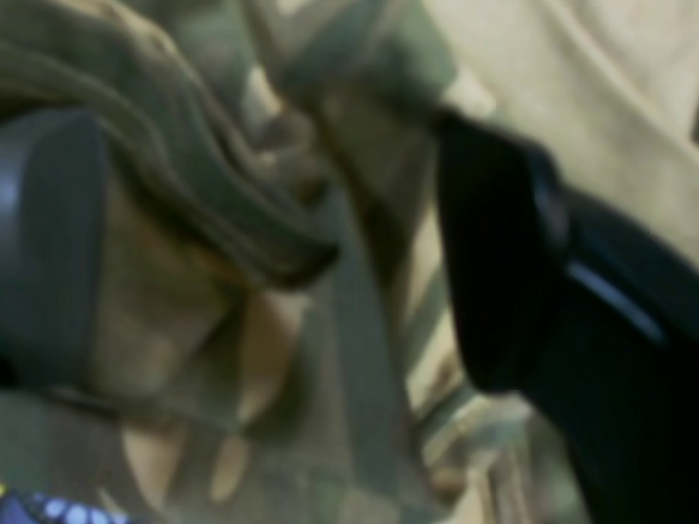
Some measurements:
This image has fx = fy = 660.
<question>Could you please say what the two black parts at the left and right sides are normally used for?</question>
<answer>gripping and holding objects</answer>
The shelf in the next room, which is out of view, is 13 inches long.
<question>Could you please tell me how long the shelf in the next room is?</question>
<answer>The shelf in the next room is 13 inches long.</answer>
<question>Tell me how far into the scene the spot @ (579, 17) sits, measured from the camera. Use cm. No need to be exact.</question>
<answer>10 cm.</answer>
<question>distance from camera to the surface at (74, 92)? Use cm. No need to be exact.</question>
<answer>9 cm.</answer>
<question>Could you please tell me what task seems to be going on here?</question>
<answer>The robot seems to be handling crumpled fabric.</answer>
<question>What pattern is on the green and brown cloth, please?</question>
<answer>a camouflage pattern</answer>
<question>Would the surface at (693, 295) be more than 10 cm from the camera in this shot?</question>
<answer>Nope.</answer>
